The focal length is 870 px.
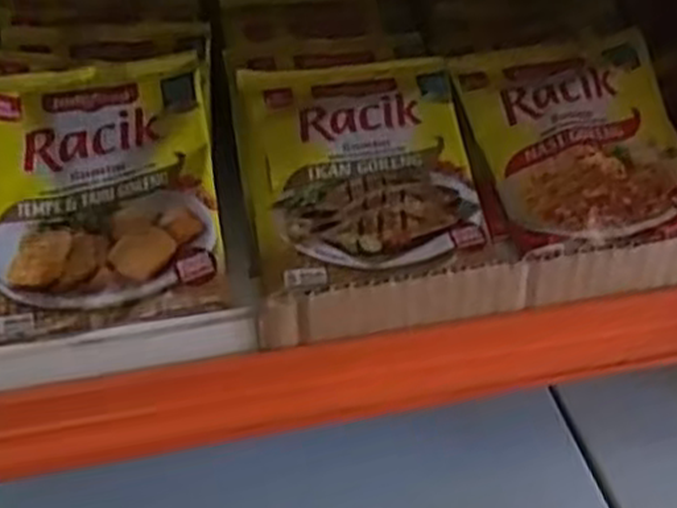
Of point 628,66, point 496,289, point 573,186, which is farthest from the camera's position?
point 628,66

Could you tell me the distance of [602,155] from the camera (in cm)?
39.6

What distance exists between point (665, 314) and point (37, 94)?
0.292 meters

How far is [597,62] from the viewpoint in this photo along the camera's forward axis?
42.7 cm

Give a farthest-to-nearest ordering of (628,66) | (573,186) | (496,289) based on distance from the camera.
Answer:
(628,66) > (573,186) > (496,289)

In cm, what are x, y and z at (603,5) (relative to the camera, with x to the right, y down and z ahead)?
(14.7, -13.7, 47.7)

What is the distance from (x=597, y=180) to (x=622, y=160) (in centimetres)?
2.7

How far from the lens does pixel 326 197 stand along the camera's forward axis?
15.05 inches

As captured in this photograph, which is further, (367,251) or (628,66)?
(628,66)

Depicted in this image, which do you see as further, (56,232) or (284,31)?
(284,31)

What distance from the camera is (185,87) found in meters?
0.396

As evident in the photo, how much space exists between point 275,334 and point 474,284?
0.081 metres

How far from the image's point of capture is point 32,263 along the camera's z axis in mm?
351

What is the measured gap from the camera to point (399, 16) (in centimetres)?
47.5

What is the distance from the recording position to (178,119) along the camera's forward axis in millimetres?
388

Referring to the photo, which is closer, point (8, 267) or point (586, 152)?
point (8, 267)

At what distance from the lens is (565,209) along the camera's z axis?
1.243 feet

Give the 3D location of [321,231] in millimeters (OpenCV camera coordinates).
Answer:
(-7, -10, 372)

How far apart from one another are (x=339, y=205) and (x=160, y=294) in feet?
0.284

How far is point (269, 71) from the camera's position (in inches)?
16.74

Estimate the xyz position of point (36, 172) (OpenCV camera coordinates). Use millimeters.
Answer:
(-128, -35, 373)

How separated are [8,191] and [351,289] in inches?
5.97

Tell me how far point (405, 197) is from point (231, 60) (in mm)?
124
